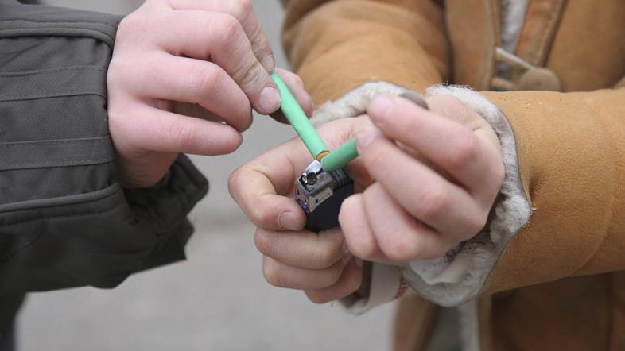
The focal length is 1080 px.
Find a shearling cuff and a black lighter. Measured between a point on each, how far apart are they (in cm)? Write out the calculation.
Shearling cuff: pixel (494, 237), depth ≈ 52.6 cm
Black lighter: pixel (322, 195), depth ≈ 52.3 cm
Gap across the image ≈ 8.7 cm
Depth gap = 52.6 - 52.3 = 0.3 cm
Distance = √(gap across the image² + depth gap²) = √(8.7² + 0.3²) = 8.7 cm
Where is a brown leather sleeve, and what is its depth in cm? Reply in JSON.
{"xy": [567, 186], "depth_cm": 53.5}
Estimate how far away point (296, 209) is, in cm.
52.7
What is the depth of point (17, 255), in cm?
59.0
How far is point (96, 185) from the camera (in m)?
0.556
